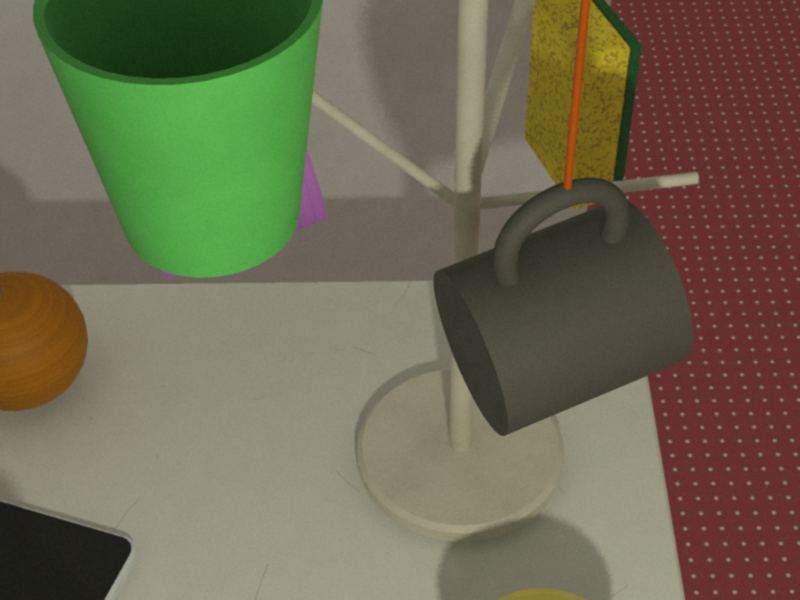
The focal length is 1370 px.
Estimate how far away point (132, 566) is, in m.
0.730
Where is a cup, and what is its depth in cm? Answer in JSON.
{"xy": [191, 137], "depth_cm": 39.1}
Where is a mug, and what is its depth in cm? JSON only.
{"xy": [563, 307], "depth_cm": 53.5}
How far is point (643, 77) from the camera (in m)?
2.030
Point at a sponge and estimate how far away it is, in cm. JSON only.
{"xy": [598, 91], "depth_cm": 73.4}
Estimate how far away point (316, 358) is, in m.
0.833
